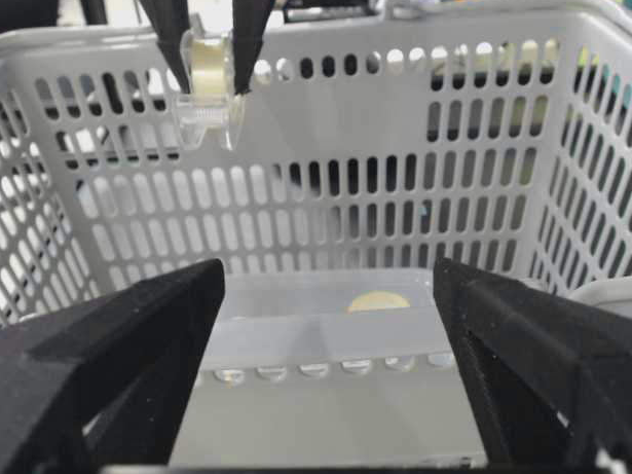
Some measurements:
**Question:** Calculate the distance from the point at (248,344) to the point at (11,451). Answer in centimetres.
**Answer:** 15.9 cm

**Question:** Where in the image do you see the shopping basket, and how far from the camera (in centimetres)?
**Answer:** (402,159), 50.0 cm

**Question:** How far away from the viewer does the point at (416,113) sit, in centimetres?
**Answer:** 48.0 cm

